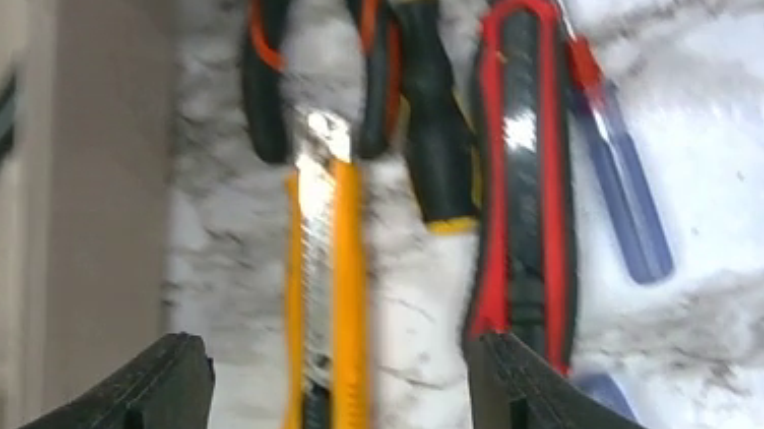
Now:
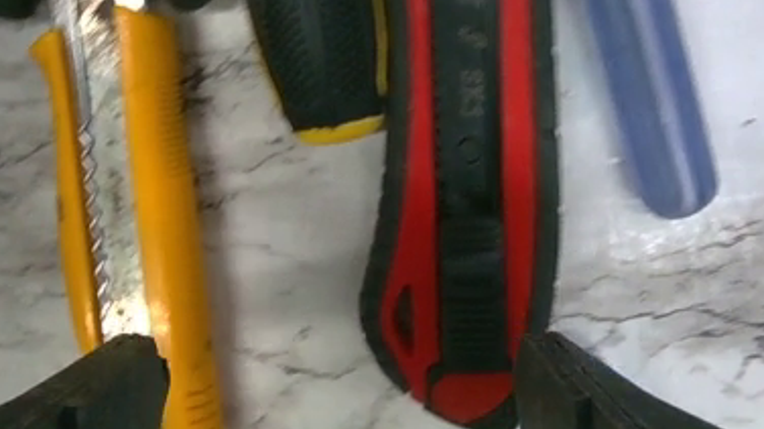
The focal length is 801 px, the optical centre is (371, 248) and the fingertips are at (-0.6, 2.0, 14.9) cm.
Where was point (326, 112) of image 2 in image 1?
[446, 214]
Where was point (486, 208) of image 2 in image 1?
[536, 278]
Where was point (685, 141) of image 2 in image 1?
[652, 239]
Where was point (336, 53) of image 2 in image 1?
[451, 184]
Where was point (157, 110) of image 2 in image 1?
[349, 216]
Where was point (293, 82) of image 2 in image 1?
[428, 198]
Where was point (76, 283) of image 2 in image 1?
[291, 323]
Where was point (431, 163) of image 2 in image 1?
[504, 248]
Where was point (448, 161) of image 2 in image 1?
[513, 248]
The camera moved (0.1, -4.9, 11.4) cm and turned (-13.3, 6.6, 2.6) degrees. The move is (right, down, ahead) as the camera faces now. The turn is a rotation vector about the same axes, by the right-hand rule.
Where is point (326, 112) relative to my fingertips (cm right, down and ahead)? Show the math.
In image 1: (446, 214)
Lens distortion: small
Corrected for the turn = (446, 214) rotated by (13.3, -6.6, -2.6) degrees = (348, 21)
Disparity in y = 21 − 112 = -91 px
Pixels from centre = 21 − 248 = -227 px
Depth = (focal length × move down − pixels from centre × move ahead) ÷ disparity = (801 × (-4.9) − (-227) × 11.4) ÷ (-91) = (-3924.9 − (-2587.8)) ÷ (-91) = -1337.1 ÷ (-91) = 14.7 cm
Right of the camera = (x − centre x) × depth ÷ focal length = (326 − 371) × 14.7 ÷ 801 = -0.8 cm
Down from the camera = (y − centre y) × depth ÷ focal length = (112 − 248) × 14.7 ÷ 801 = -2.5 cm
From the fingertips = (right, down, depth) − fingertips = (-0.8, -2.5, 14.7) − (-0.6, 2.0, 14.9) = (-0.2, -4.5, -0.2) cm
Would the fingertips close on that exact spot? no
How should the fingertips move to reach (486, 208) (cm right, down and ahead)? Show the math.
In image 1: (536, 278)
Lens distortion: small
Corrected for the turn = (536, 278) rotated by (13.3, -6.6, -2.6) degrees = (440, 85)
Disparity in y = 85 − 208 = -123 px
Pixels from centre = 85 − 248 = -163 px
Depth = (focal length × move down − pixels from centre × move ahead) ÷ disparity = (801 × (-4.9) − (-163) × 11.4) ÷ (-123) = (-3924.9 − (-1858.2)) ÷ (-123) = -2066.7 ÷ (-123) = 16.8 cm
Right of the camera = (x − centre x) × depth ÷ focal length = (486 − 371) × 16.8 ÷ 801 = 2.4 cm
Down from the camera = (y − centre y) × depth ÷ focal length = (208 − 248) × 16.8 ÷ 801 = -0.8 cm
From the fingertips = (right, down, depth) − fingertips = (2.4, -0.8, 16.8) − (-0.6, 2.0, 14.9) = (3.0, -2.8, 1.9) cm
Would the fingertips close on that exact spot? no
